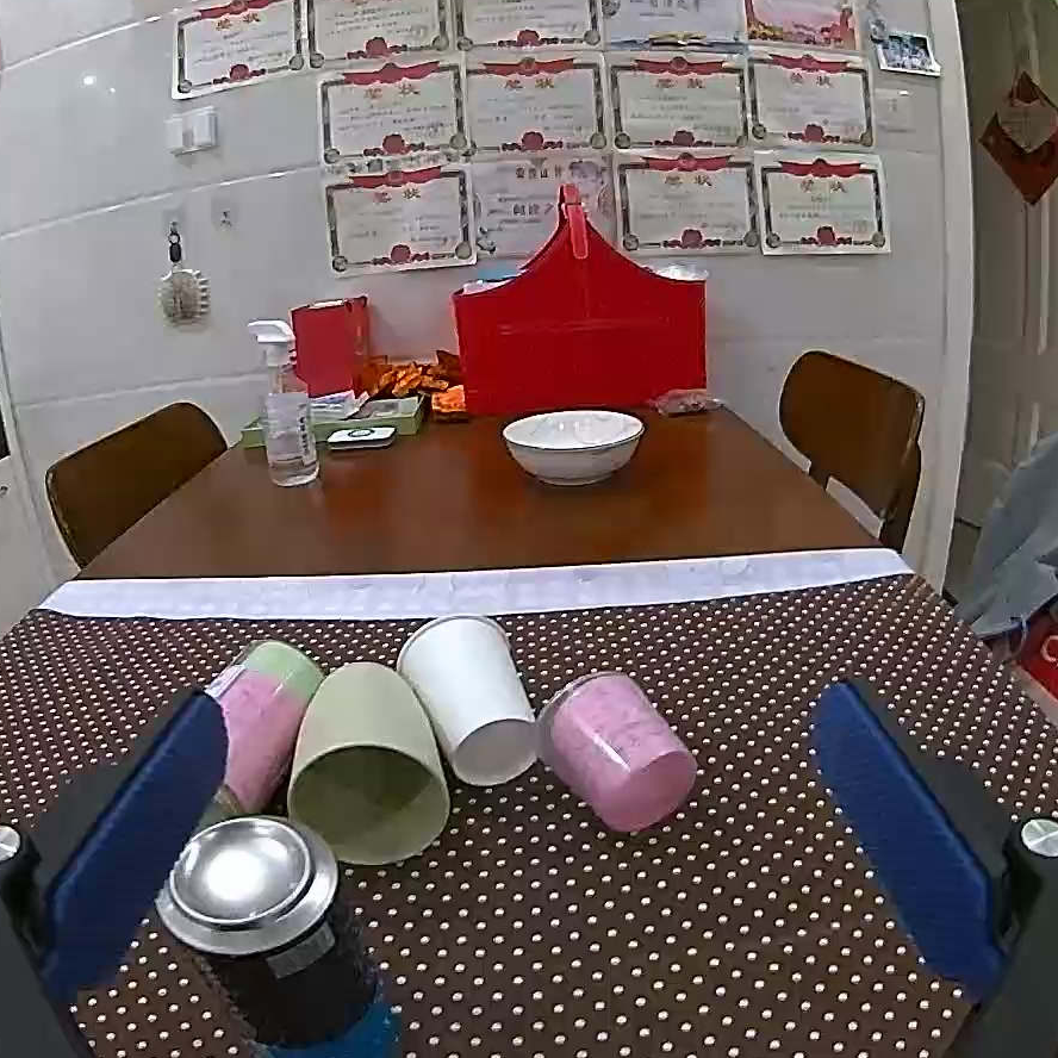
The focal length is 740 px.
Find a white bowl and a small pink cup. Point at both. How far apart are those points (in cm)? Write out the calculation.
White bowl: pixel (585, 458), depth ≈ 82.6 cm
Small pink cup: pixel (611, 747), depth ≈ 34.3 cm
Difference in the image plane ≈ 15.9 cm
Depth difference = 82.6 - 34.3 = 48.3 cm
Straight-line distance = sqrt(difference in the image plane^2 + depth difference^2) = sqrt(15.9^2 + 48.3^2) = 50.8 cm
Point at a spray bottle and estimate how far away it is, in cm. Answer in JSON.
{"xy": [287, 403], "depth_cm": 92.1}
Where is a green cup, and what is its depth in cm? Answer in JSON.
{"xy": [367, 775], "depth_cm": 37.6}
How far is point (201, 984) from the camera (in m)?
0.26
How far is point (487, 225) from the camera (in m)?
1.31
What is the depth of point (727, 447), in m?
0.96
